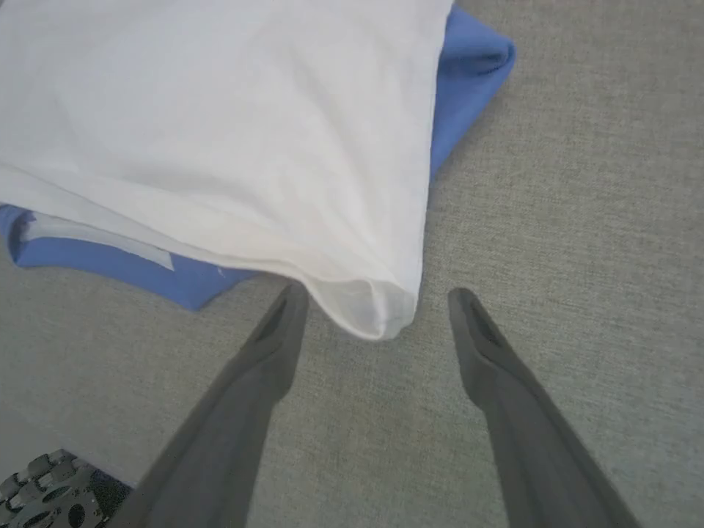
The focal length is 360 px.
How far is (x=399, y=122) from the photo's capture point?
0.468ft

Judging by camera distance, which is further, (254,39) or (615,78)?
(254,39)

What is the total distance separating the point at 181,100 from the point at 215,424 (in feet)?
0.546

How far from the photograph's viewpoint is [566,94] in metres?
0.145

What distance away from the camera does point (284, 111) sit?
15.9 centimetres

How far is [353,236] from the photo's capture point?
0.139 m

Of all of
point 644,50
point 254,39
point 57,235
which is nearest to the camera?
point 644,50

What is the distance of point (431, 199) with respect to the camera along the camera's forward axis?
15.5 centimetres

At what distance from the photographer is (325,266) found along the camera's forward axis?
0.137 metres

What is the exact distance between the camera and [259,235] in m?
0.151

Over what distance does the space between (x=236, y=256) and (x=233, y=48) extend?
0.106 m

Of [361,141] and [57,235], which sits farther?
[57,235]

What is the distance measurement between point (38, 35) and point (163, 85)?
0.129 metres

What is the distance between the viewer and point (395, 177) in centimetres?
14.0

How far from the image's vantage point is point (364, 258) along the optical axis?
0.136 metres

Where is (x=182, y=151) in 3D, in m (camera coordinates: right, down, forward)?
(-0.078, -0.052, 0.168)

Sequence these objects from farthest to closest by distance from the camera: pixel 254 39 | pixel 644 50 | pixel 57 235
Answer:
pixel 57 235, pixel 254 39, pixel 644 50

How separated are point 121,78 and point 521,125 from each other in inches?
7.90

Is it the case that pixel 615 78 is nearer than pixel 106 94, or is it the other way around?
pixel 615 78

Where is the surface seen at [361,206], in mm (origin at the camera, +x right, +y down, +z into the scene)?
(4, -22, 142)

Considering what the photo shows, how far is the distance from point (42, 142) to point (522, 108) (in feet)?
0.809

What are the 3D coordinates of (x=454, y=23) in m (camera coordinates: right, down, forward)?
(0.042, -0.099, 0.145)
